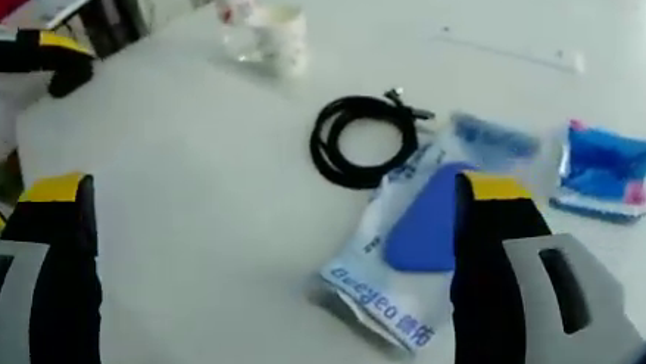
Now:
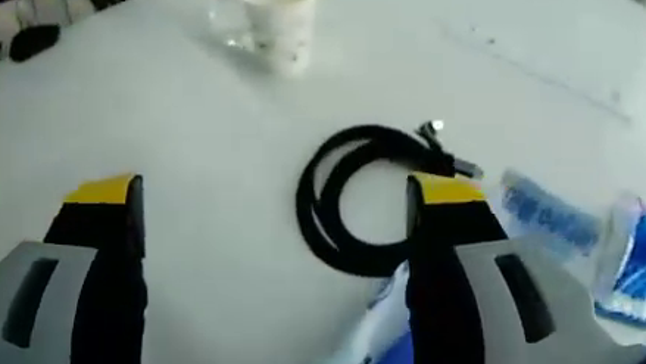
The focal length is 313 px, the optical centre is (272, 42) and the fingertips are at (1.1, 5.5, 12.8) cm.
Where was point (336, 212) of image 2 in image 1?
[337, 150]
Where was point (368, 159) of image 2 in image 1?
[354, 117]
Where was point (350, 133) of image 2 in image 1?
[339, 102]
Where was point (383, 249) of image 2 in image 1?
[372, 169]
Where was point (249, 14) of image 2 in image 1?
[255, 34]
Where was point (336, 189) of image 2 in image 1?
[335, 136]
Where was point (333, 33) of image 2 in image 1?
[322, 41]
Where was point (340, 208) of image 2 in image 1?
[339, 147]
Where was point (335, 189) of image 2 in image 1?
[334, 137]
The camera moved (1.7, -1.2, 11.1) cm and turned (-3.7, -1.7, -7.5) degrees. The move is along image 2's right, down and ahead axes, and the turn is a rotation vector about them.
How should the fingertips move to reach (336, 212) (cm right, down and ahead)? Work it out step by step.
Same point in image 1: (337, 150)
Lens distortion: too large to triangulate
Depth by eye ≈ 16.3 cm
Right of the camera ≈ 3.8 cm
Down from the camera ≈ 10.1 cm
Offset = (right, down, depth) - fingertips = (3.8, 10.1, 16.3) - (1.1, 5.5, 12.8) = (2.7, 4.6, 3.5) cm
If I closed now, would that point be between the fingertips? no
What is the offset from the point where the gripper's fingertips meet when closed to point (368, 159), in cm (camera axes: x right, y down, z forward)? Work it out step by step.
Same point in image 1: (354, 117)
Lens distortion: too large to triangulate
Depth by eye ≈ 19.5 cm
Right of the camera ≈ 6.6 cm
Down from the camera ≈ 8.0 cm
Offset = (right, down, depth) - fingertips = (6.6, 8.0, 19.5) - (1.1, 5.5, 12.8) = (5.5, 2.5, 6.7) cm
If I closed now, would that point be between the fingertips? no
